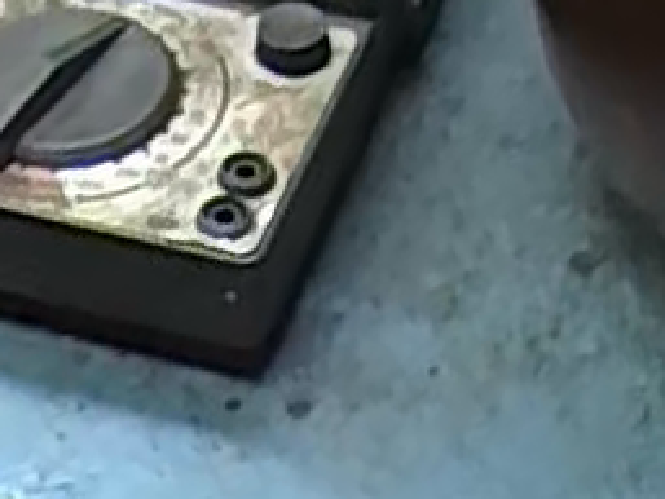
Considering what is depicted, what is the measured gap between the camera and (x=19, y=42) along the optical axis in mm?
390

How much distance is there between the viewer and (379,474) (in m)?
0.367

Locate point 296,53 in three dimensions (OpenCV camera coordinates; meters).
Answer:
(-0.008, -0.042, 0.388)

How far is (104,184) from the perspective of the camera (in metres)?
0.367

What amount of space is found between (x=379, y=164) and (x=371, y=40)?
4.0 cm

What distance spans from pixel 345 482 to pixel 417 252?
64 millimetres

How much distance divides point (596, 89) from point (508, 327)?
2.23 inches

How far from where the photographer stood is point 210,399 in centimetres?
38.0

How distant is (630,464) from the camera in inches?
14.51

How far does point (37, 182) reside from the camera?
36.7 cm

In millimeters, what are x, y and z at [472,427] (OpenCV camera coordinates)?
(28, 36, 376)

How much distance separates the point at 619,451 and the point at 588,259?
0.052 m

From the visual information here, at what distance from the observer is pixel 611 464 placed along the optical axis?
368 millimetres

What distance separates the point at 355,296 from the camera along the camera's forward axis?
0.398 m

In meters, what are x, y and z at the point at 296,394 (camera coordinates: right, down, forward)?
(-0.008, 0.030, 0.382)

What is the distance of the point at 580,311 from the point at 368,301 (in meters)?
0.044

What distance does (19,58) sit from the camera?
383mm
